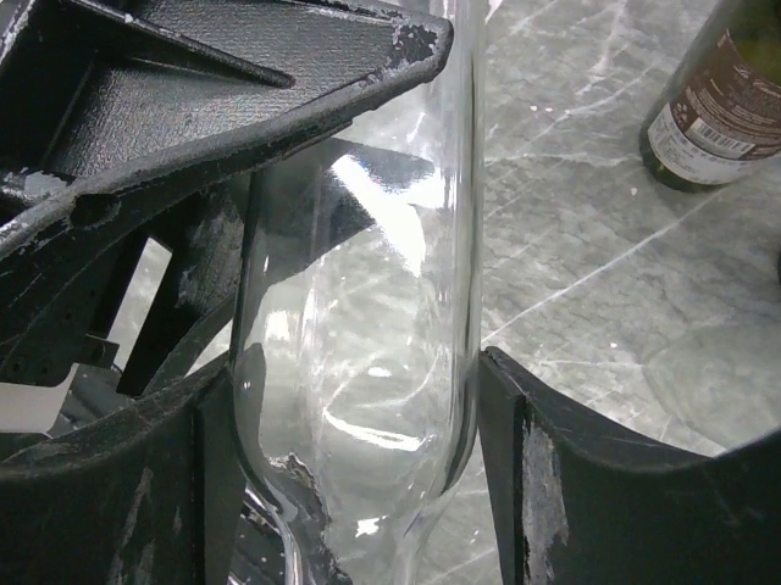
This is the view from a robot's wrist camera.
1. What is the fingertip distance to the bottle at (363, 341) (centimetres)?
2.4 centimetres
